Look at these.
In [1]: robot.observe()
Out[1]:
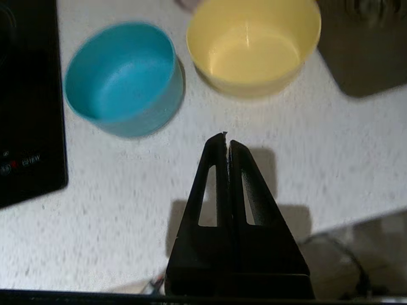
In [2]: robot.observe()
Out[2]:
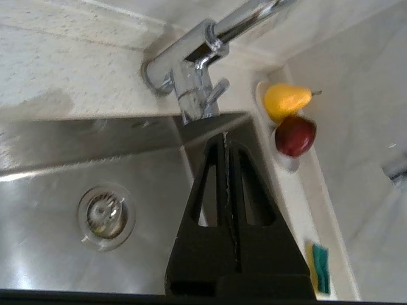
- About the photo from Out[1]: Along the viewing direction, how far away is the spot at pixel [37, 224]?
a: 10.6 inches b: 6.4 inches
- a
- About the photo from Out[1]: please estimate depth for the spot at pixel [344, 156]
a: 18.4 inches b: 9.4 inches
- b
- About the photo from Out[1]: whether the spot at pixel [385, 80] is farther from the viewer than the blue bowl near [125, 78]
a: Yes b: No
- b
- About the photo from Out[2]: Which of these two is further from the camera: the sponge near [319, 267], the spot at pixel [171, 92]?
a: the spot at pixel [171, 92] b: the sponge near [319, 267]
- b
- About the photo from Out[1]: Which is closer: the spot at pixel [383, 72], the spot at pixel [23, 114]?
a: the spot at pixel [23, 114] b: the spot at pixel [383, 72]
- b
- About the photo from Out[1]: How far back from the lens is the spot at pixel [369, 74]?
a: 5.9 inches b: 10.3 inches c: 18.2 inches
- b
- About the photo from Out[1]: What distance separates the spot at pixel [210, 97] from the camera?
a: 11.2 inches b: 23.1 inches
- a
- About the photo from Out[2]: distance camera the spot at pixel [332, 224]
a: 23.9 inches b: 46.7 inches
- a
